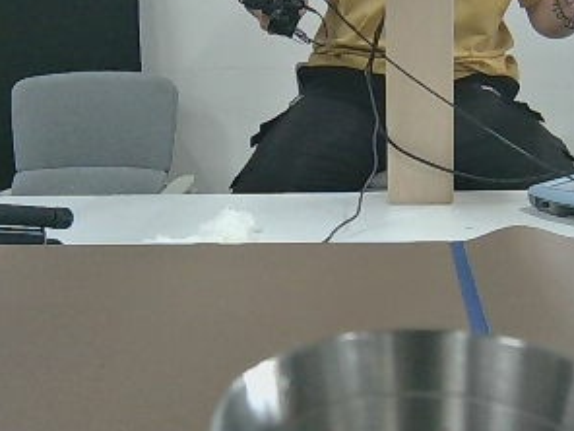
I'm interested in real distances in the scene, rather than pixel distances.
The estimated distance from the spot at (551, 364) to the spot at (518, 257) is 33.7 centimeters.
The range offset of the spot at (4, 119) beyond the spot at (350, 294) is 190.4 centimeters.
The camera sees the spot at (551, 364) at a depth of 29.7 centimeters.
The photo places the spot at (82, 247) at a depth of 71.0 centimeters.
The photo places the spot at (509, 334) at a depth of 48.9 centimeters.
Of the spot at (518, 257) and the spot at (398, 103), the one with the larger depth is the spot at (398, 103).
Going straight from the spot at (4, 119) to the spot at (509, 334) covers 219.5 centimeters.
